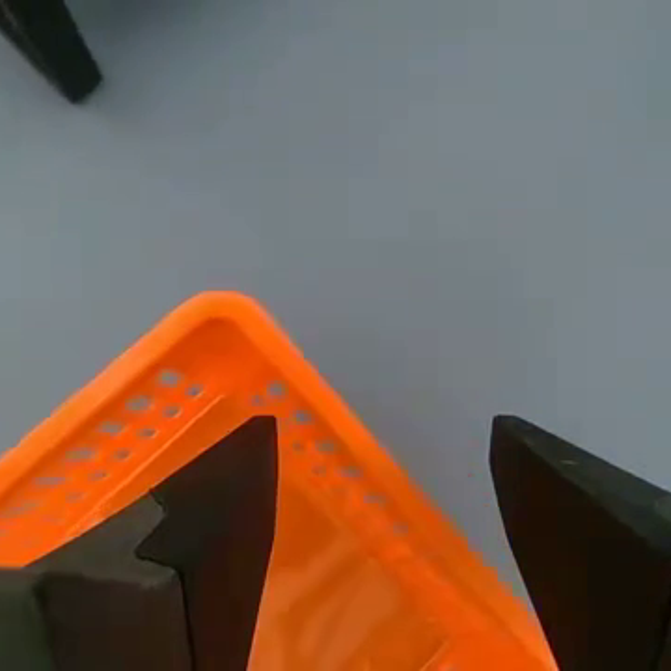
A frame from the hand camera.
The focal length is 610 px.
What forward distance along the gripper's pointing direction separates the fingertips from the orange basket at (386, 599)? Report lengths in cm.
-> 2.0 cm
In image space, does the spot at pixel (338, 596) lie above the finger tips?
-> no
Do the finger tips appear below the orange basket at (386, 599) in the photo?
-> no
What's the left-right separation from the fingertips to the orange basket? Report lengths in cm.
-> 0.5 cm right
